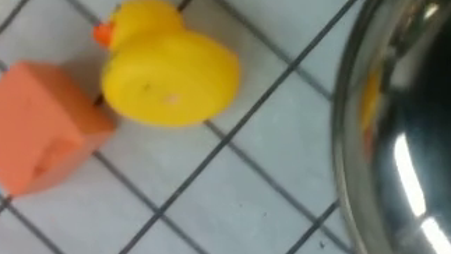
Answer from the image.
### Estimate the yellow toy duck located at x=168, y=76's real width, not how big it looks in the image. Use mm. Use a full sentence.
For the yellow toy duck located at x=168, y=76, the width is 52 millimetres.

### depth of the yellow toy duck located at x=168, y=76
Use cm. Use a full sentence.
The yellow toy duck located at x=168, y=76 is at a depth of 29.6 centimetres.

